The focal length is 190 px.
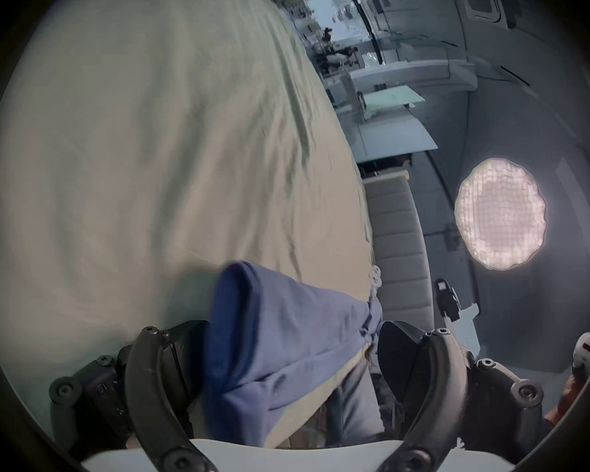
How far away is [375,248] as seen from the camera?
45.23 inches

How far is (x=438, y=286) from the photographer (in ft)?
1.340

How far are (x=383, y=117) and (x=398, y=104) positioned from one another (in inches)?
17.70

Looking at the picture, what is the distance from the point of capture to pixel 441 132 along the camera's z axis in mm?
5580

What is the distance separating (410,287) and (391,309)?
0.577 ft

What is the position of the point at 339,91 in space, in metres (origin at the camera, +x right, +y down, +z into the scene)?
(1.288, -4.212, 4.366)

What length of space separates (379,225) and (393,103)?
344.5 cm

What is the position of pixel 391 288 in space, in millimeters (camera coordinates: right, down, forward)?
(574, 314, 1008)

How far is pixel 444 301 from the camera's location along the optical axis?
376 millimetres

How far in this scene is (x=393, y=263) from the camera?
1058 mm

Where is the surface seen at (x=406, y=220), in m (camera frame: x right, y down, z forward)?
(0.738, -0.102, 1.115)

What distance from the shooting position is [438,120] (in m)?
5.089

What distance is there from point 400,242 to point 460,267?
5.748m

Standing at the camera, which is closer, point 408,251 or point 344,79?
point 408,251

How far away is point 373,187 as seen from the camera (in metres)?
1.335

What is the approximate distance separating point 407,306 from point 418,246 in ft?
1.230

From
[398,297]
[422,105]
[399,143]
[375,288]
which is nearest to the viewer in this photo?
[375,288]

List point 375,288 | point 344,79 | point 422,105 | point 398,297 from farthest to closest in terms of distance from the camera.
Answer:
point 422,105
point 344,79
point 398,297
point 375,288

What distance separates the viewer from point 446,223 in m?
5.297

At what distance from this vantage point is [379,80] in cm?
385.7

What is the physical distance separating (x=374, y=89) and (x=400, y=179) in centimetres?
504.2

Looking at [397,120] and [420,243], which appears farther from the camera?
[397,120]
